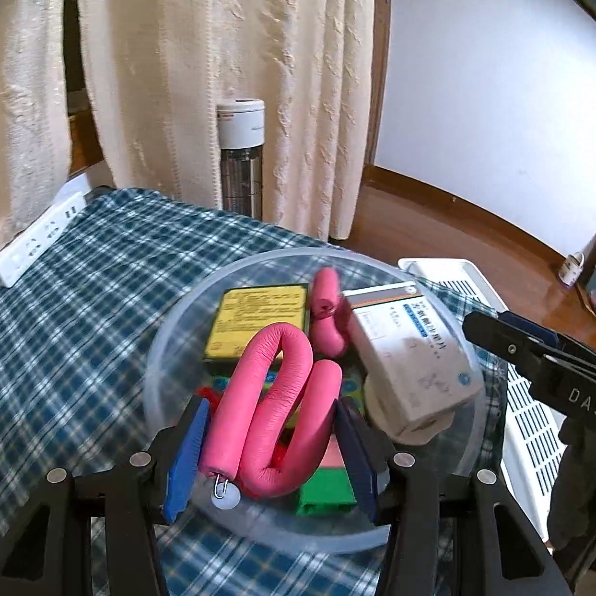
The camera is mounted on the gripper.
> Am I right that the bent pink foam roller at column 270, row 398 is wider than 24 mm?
Yes
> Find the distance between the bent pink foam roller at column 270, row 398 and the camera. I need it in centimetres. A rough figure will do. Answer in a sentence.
In camera coordinates, the bent pink foam roller at column 270, row 398 has a depth of 12 cm.
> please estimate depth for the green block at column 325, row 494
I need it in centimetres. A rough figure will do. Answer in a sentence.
The green block at column 325, row 494 is at a depth of 12 cm.
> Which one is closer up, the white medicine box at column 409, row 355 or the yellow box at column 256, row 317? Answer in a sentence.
The nearer to the camera, of the white medicine box at column 409, row 355 and the yellow box at column 256, row 317, is the white medicine box.
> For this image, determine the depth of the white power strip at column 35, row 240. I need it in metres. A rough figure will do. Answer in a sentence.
From the viewpoint of this photo, the white power strip at column 35, row 240 is 0.30 m away.
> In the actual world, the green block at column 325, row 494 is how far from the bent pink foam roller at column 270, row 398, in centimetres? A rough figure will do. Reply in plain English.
Straight-line distance, the green block at column 325, row 494 to the bent pink foam roller at column 270, row 398: 6 cm.
